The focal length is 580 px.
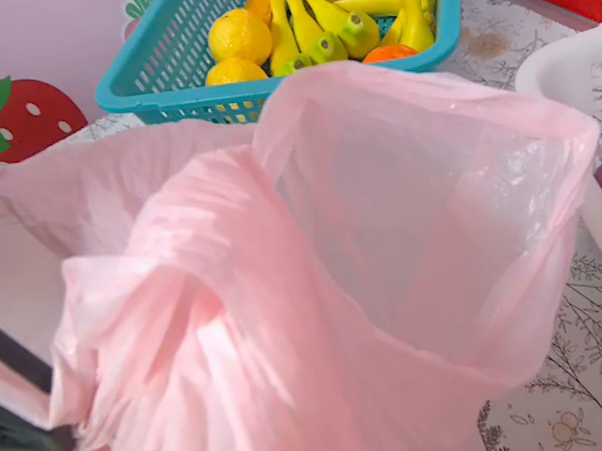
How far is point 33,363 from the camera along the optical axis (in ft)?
0.387

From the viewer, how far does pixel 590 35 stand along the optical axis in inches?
12.32

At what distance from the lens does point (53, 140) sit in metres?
0.699

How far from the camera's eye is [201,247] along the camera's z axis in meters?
0.096

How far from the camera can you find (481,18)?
561mm

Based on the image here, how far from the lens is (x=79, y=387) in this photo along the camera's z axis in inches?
4.36

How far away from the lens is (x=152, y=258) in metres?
0.097

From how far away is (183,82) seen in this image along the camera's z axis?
20.44 inches
